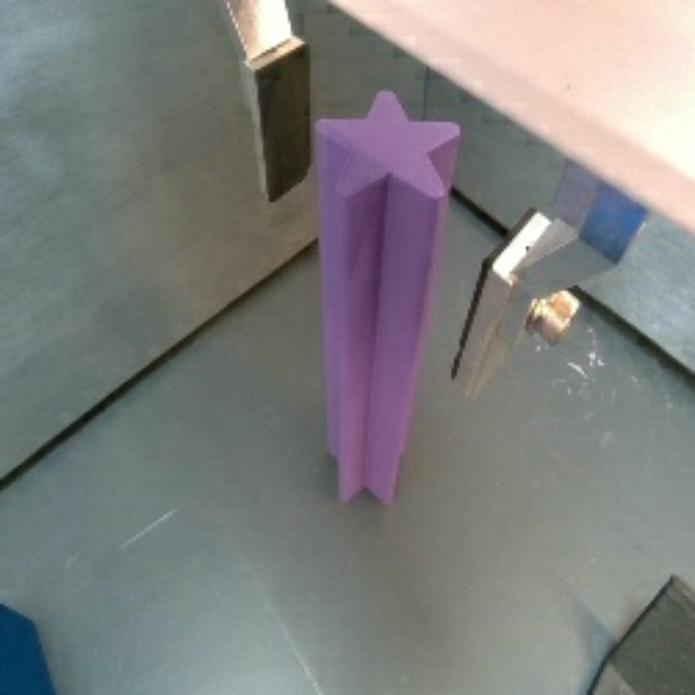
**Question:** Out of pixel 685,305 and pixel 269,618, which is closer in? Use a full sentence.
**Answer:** Comparing how far pixel 685,305 and pixel 269,618 are from the camera, the nearer is pixel 269,618.

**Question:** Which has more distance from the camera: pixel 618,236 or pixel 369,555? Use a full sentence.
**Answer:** When pixel 369,555 and pixel 618,236 are compared by camera distance, the farther is pixel 369,555.

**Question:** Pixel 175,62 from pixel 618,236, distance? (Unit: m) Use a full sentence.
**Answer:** The real-world distance between pixel 175,62 and pixel 618,236 is approximately 0.265 metres.

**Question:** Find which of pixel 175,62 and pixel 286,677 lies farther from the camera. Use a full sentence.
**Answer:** Of pixel 175,62 and pixel 286,677, the camera is farther from pixel 175,62.

